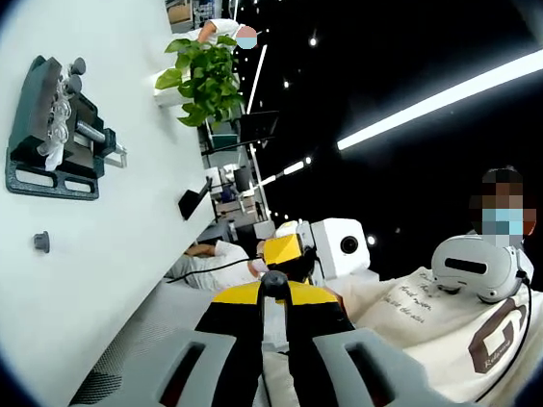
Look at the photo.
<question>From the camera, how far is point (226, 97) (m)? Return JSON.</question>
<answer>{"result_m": 0.578}</answer>
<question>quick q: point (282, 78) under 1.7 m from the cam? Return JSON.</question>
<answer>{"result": false}</answer>
